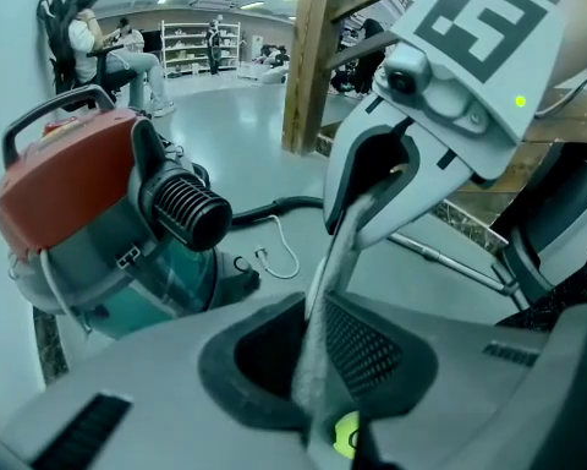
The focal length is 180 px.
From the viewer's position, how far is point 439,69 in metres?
0.057

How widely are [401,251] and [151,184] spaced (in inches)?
27.60

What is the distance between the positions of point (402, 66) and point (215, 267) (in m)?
0.439

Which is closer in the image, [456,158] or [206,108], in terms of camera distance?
[456,158]

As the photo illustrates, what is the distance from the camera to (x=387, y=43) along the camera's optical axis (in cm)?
39.1

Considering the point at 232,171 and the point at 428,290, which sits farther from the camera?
the point at 232,171

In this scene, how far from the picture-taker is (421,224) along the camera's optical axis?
0.690 metres

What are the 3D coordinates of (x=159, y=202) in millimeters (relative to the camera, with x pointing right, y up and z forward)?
(-112, 23, 135)

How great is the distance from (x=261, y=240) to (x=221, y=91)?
2384 mm

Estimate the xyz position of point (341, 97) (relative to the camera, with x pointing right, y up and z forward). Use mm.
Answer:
(738, 2131, 2314)

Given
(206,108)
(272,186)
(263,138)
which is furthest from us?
(206,108)

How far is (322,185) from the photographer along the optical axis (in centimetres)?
79.6

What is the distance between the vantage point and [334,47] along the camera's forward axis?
53.7 centimetres

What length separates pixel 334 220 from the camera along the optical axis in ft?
0.466

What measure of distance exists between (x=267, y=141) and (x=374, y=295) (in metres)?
0.982

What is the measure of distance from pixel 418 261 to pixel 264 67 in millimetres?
5365

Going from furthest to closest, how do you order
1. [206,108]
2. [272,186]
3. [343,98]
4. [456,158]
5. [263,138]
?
[343,98]
[206,108]
[263,138]
[272,186]
[456,158]

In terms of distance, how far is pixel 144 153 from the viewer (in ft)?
0.419

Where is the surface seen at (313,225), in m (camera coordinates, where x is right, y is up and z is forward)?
(0.070, 0.031, 0.642)

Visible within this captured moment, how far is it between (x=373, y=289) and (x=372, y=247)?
0.498 feet

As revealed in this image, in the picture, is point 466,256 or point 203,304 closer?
point 203,304

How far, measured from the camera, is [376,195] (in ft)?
0.446

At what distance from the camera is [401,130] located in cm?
10.2
